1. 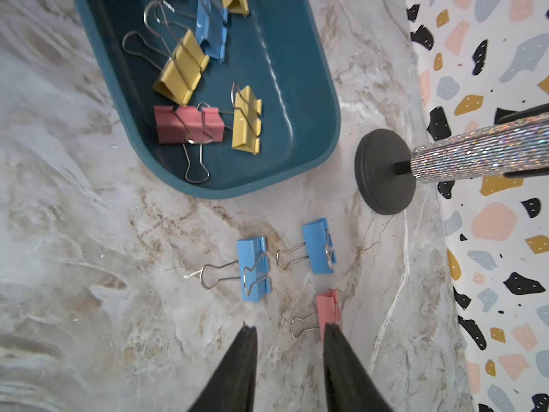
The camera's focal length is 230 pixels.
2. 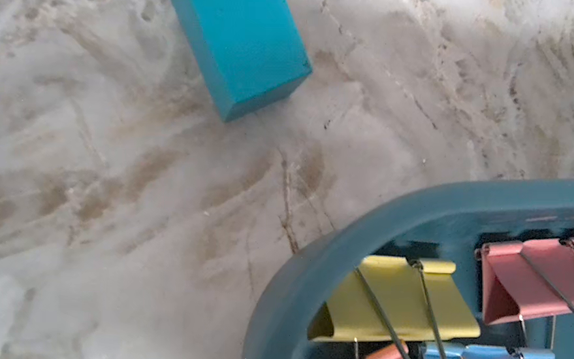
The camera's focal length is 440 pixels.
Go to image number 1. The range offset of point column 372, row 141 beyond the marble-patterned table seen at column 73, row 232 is 12 cm.
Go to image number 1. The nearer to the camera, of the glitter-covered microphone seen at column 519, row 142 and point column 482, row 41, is the glitter-covered microphone seen at column 519, row 142.
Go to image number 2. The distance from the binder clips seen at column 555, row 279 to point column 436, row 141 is 6 cm.
